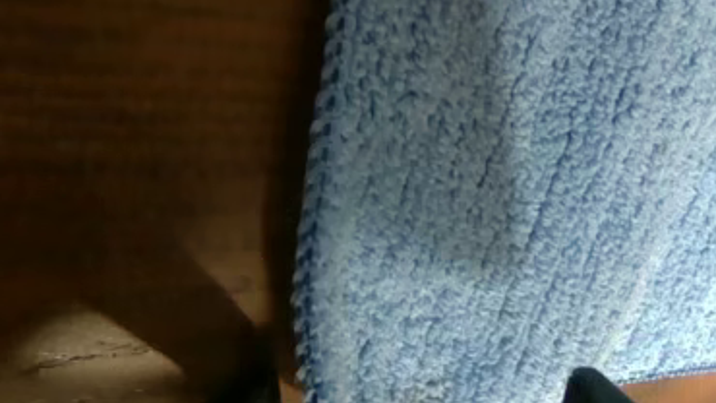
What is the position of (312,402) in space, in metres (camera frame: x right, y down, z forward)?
(-0.007, 0.031, 0.099)

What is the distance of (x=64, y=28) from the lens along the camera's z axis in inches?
2.57

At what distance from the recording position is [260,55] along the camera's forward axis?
0.076 m

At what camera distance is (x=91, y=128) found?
7.1cm

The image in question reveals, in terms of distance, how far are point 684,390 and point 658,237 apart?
0.076m

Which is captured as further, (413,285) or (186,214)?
(413,285)

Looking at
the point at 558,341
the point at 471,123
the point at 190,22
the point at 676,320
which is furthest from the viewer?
the point at 676,320

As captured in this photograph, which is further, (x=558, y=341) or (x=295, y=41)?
(x=558, y=341)

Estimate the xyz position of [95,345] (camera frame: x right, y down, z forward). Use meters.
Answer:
(-0.032, 0.018, 0.082)

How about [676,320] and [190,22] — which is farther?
[676,320]

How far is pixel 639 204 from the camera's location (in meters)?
0.123

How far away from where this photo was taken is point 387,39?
0.080 meters

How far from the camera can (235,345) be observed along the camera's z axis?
92 millimetres

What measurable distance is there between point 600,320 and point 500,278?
38mm

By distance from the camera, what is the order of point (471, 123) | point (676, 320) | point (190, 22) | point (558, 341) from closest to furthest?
point (190, 22) → point (471, 123) → point (558, 341) → point (676, 320)

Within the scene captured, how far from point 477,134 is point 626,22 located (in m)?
0.033

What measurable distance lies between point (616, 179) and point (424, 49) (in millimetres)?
54

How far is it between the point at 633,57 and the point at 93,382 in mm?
96

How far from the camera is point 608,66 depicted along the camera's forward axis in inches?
4.01

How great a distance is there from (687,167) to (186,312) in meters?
0.103

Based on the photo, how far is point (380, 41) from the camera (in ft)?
0.262

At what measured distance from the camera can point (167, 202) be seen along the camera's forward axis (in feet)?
0.257

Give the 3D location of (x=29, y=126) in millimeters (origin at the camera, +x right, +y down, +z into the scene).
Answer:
(-34, -8, 68)
